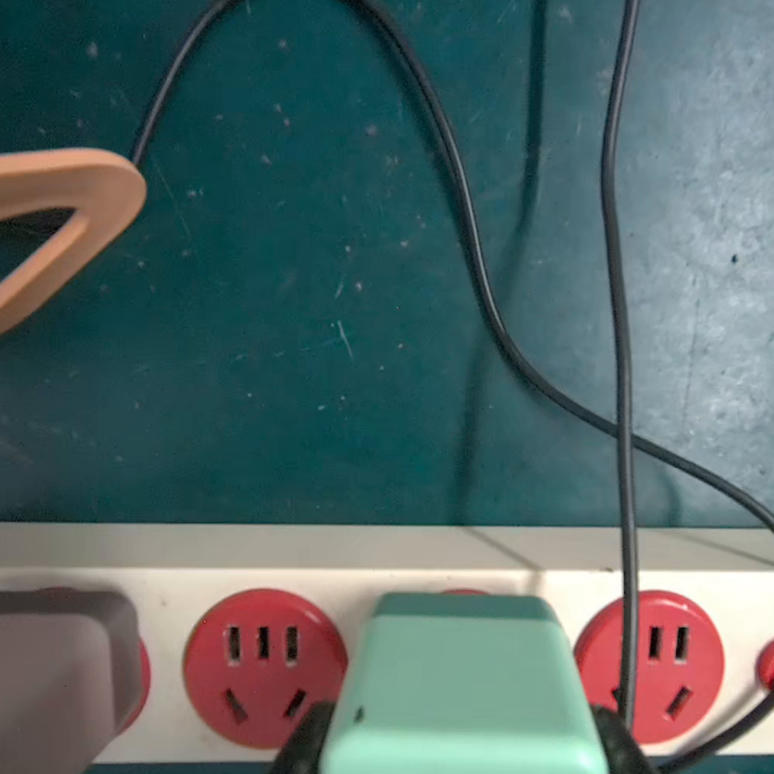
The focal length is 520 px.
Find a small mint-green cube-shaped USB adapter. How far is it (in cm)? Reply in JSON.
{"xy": [464, 730], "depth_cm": 7.3}
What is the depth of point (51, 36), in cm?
11.8
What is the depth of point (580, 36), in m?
0.12
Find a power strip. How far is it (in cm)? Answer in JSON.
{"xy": [179, 568], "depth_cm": 11.2}
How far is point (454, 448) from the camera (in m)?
0.14
